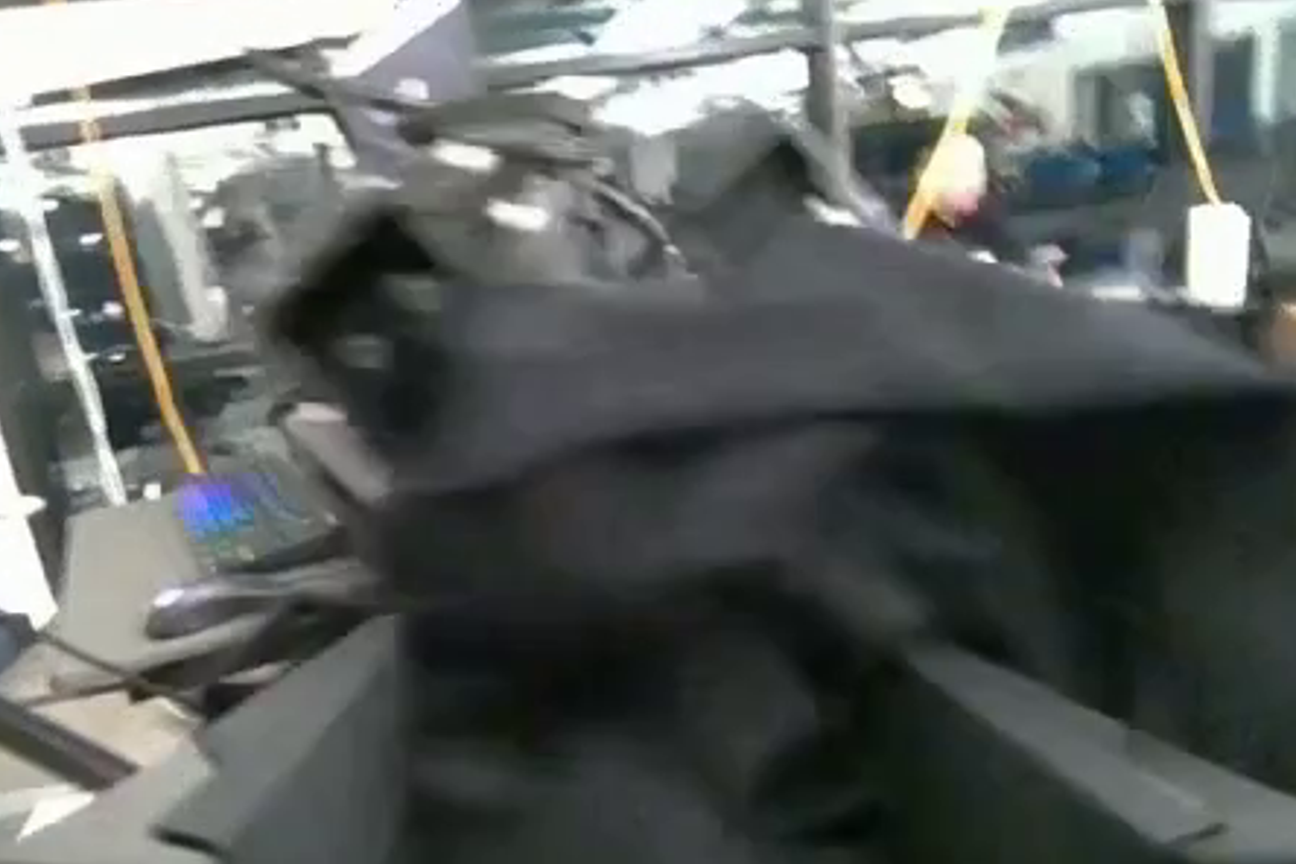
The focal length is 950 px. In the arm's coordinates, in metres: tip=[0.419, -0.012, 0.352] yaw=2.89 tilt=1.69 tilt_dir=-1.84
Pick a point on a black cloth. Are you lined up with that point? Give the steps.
Black cloth: at (772, 459)
Spot straight below the gripper: (638, 647)
Error right in the image ≈ 0.016 m
Error up in the image ≈ -0.006 m (as if seen from straight overhead; perspective puts the point's pixel above the landing spot)
Image right, in the arm's axes = (cos(yaw), sin(yaw)) = (cos(2.89), sin(2.89)) = (-0.969, 0.249)
Image up, in the arm's axes = (-sin(yaw), cos(yaw)) = (-0.249, -0.969)
Move = error right × image right + error up × image up = 0.016 × (-0.969, 0.249) + (-0.006) × (-0.249, -0.969) = (-0.014, 0.010) m
Goal = tip + move = (0.419, -0.012) + (-0.014, 0.010) = (0.405, -0.002) m
Distance to move = √((-0.014)² + 0.010²) = 0.017 m
Lined up (within 0.02 m)? 0.017 < 0.02, so yes
